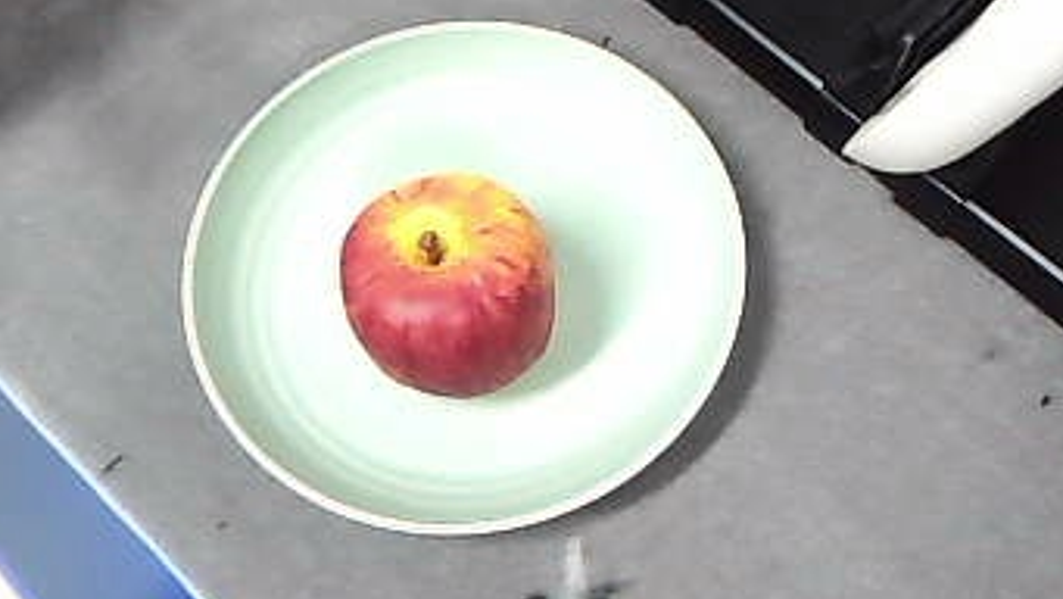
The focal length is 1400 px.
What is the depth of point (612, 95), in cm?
52.8
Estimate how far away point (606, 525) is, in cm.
48.7
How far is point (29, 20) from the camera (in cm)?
57.1
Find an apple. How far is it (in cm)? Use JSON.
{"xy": [444, 263], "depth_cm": 45.0}
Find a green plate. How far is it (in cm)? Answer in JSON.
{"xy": [528, 107], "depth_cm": 53.6}
